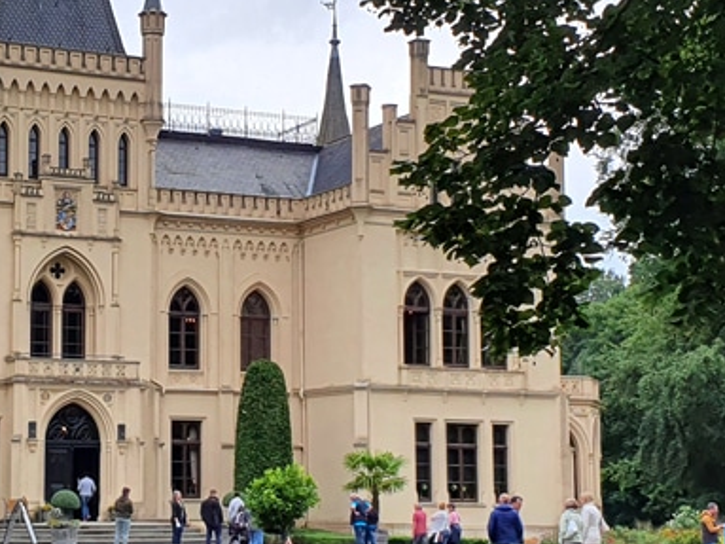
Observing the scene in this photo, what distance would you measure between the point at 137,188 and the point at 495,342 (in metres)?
27.5

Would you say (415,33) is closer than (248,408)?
Yes

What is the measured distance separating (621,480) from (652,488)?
1320mm

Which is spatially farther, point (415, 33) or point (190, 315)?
point (190, 315)

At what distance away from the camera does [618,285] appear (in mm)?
67819

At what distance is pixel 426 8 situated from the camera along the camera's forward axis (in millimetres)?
9331

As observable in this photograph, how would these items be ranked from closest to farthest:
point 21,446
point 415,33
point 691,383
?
point 415,33 → point 21,446 → point 691,383

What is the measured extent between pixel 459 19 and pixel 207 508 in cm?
2127

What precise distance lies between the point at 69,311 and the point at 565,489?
36.8 ft

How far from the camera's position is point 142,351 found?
3565 cm

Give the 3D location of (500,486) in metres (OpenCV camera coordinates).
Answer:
(2.84, 4.45, 38.02)

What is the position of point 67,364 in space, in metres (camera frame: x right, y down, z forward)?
(-5.71, 1.80, 34.49)

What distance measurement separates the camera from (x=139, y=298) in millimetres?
35720

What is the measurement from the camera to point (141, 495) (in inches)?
1400

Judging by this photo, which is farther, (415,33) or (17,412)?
(17,412)

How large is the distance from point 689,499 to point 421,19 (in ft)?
117

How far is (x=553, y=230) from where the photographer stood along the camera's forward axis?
8700 mm

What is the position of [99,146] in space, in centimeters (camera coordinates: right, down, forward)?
(-529, -252, 3594)

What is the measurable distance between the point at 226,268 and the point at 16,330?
519cm

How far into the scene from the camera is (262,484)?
24.2 metres

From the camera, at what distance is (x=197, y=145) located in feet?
131

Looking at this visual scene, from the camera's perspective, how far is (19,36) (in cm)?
3603

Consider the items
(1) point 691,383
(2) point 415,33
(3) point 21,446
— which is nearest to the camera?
(2) point 415,33
